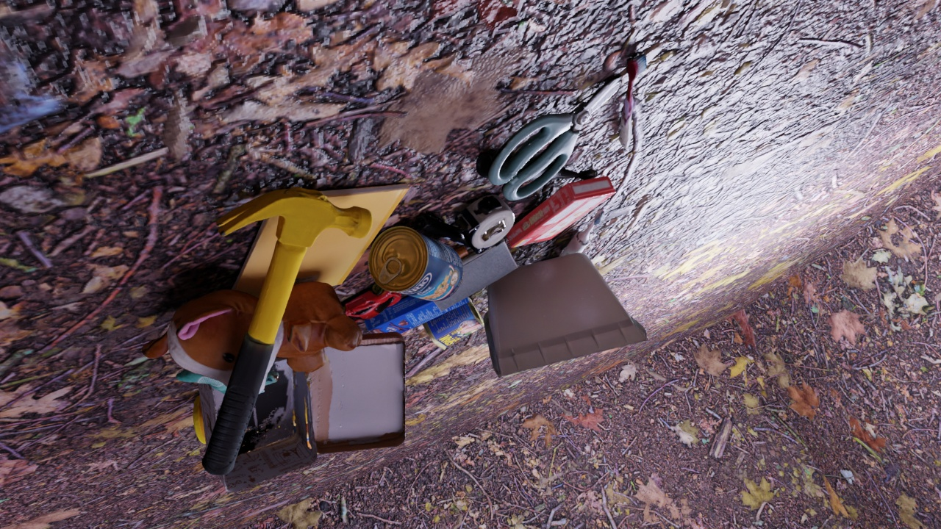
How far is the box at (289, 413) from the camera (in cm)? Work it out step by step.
Opposite edges: (205, 437), (405, 379)
Real span across the line of sight: about 28.2 cm
Apparent span = sqrt((405 - 205)^2 + (437 - 379)^2) = 208 px
Focal length: about 670 px
Distance = focal length * real span / apparent span = 670 * 28.2 / 208 = 90.8 cm
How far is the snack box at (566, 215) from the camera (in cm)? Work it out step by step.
Opposite edges: (509, 245), (609, 177)
Real span across the line of sight: about 16.0 cm
Apparent span = sqrt((609 - 509)^2 + (245 - 177)^2) = 121 px
Distance = focal length * real span / apparent span = 670 * 16.0 / 121 = 88.6 cm
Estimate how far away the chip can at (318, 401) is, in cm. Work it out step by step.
Opposite edges: (193, 410), (329, 410)
Real span across the line of sight: about 20.2 cm
Apparent span = 329 - 193 = 136 px
Distance = focal length * real span / apparent span = 670 * 20.2 / 136 = 99.5 cm
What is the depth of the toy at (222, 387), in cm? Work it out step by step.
Opposite edges: (178, 380), (277, 381)
Real span across the line of sight: about 11.4 cm
Apparent span = sqrt((277 - 178)^2 + (381 - 380)^2) = 99 px
Distance = focal length * real span / apparent span = 670 * 11.4 / 99 = 77.2 cm
